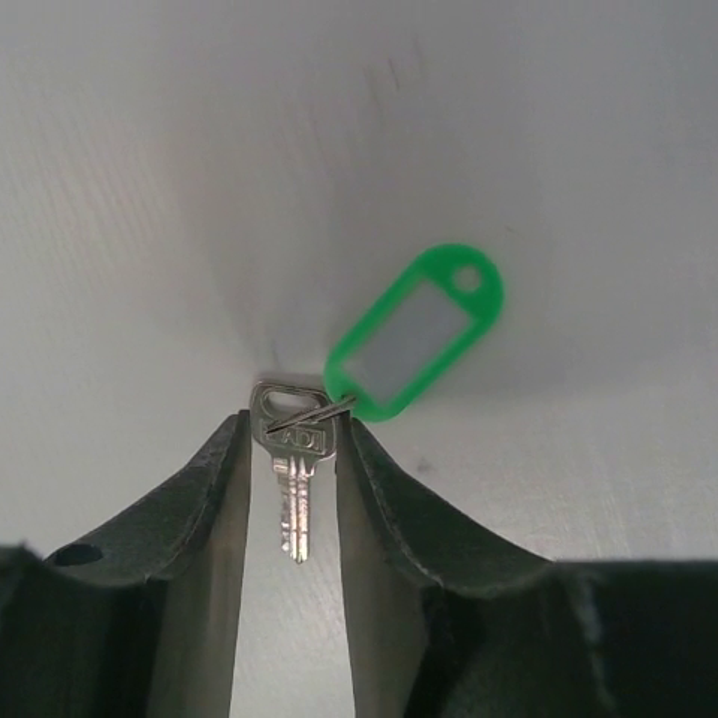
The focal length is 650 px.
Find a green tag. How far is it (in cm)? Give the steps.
Pixel: (436, 310)
Edges: (351, 395), (487, 259)
Apparent span = sqrt((487 - 351)^2 + (395 - 259)^2) = 192 px
Real span ≈ 4.5 cm
Distance = focal length * real span / apparent span = 650 * 4.5 / 192 = 15.2 cm
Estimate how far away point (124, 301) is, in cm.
17.2
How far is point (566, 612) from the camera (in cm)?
3.4
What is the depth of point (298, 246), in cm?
15.2
